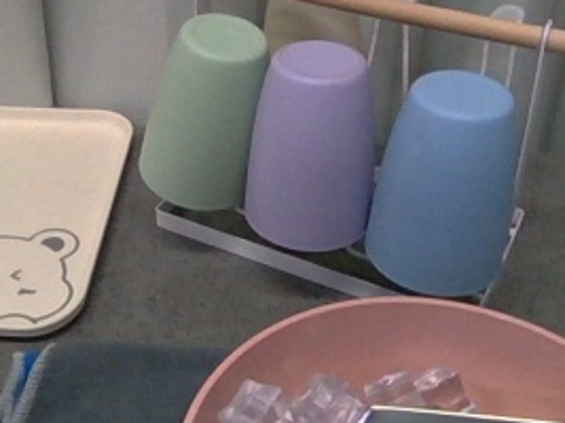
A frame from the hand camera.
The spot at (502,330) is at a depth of 388 millimetres.
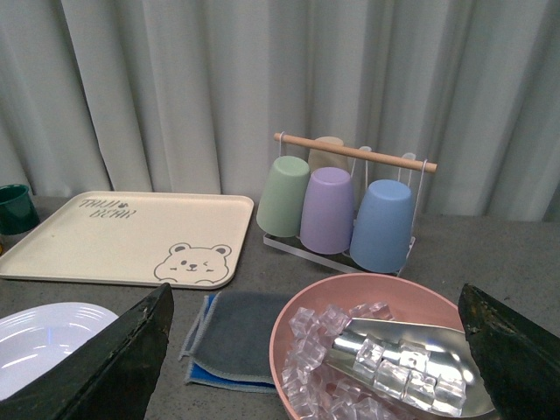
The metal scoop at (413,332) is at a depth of 320 millimetres.
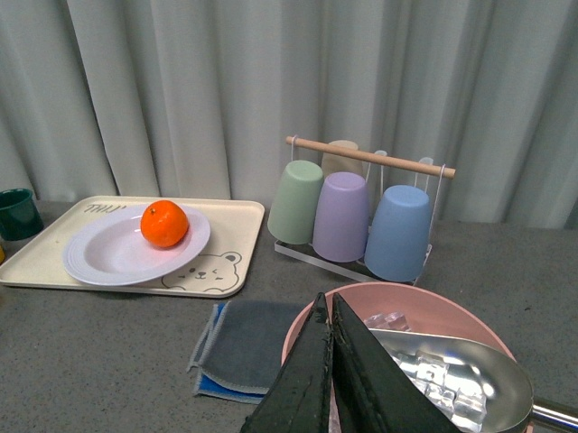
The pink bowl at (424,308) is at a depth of 374 millimetres.
